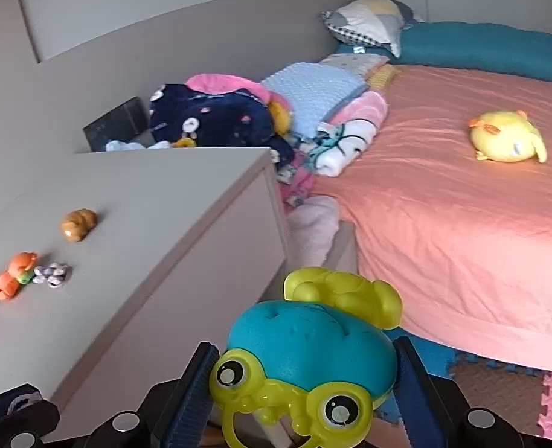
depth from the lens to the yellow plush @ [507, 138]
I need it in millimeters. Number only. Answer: 796
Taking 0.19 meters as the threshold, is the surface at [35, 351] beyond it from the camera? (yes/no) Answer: yes
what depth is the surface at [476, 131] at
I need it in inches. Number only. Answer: 34.2
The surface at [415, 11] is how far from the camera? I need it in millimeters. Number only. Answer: 2344
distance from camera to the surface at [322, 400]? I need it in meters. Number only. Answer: 0.093
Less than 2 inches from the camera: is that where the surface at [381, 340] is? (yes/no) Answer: no
